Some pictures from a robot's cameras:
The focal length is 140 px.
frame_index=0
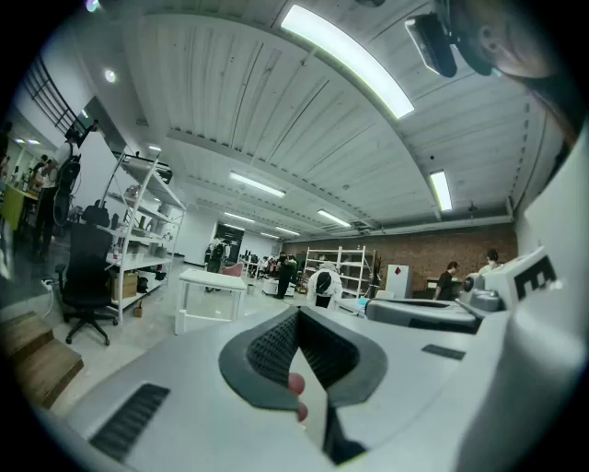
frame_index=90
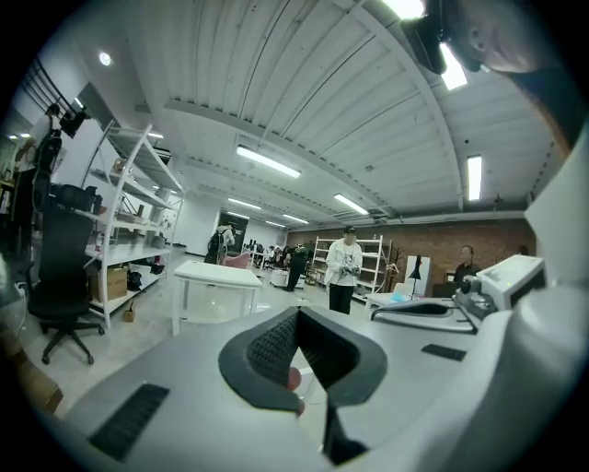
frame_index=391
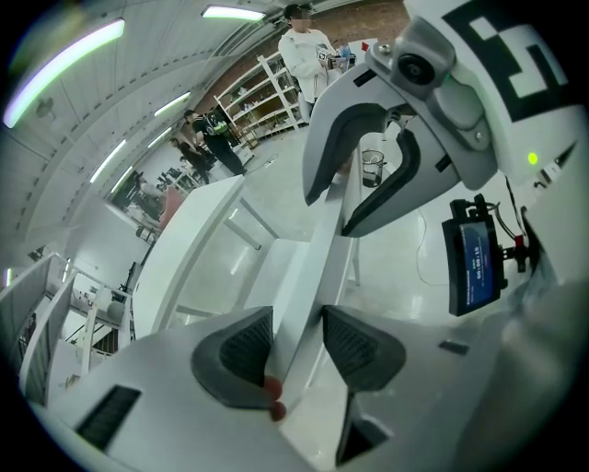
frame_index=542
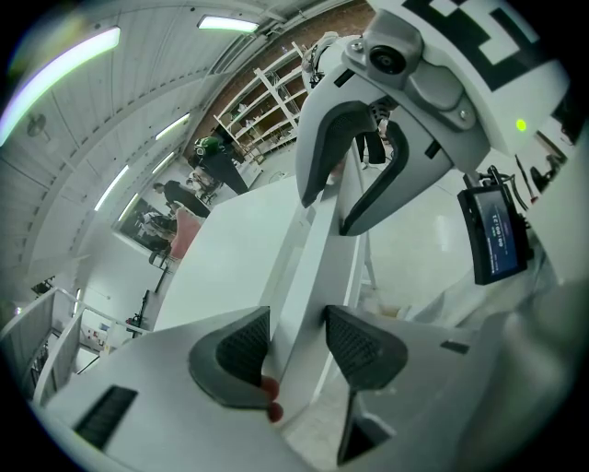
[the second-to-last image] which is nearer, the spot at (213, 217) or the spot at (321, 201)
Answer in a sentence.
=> The spot at (213, 217) is in front.
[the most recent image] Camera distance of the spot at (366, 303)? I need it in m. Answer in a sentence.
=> It's 0.76 metres away.
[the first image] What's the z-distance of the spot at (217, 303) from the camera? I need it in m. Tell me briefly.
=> 2.59 metres from the camera.
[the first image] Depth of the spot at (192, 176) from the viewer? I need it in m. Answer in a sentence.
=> I'd say 3.42 metres.
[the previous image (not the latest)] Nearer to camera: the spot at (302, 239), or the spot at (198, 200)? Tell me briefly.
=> Going with the spot at (198, 200).
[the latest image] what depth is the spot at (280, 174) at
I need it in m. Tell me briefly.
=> Somewhere near 2.48 metres.
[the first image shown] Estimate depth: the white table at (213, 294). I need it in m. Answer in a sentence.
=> I'd say 3.07 metres.
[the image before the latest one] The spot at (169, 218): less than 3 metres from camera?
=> yes
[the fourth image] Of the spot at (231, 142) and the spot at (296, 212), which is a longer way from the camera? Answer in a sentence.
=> The spot at (231, 142) is more distant.
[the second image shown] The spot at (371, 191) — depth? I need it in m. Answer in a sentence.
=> The spot at (371, 191) sits about 3.07 metres away.
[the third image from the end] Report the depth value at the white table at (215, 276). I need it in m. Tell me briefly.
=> About 1.18 metres.
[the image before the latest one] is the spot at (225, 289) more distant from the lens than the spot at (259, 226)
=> no
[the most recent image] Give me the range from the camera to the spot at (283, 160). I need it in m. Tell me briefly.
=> Somewhere near 2.83 metres.
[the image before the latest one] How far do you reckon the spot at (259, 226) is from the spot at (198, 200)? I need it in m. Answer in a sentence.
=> The distance is about 0.94 metres.
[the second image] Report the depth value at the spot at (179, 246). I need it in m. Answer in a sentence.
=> I'd estimate 5.01 metres.
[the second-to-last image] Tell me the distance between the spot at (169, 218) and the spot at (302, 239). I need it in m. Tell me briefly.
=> 2.33 metres or so.
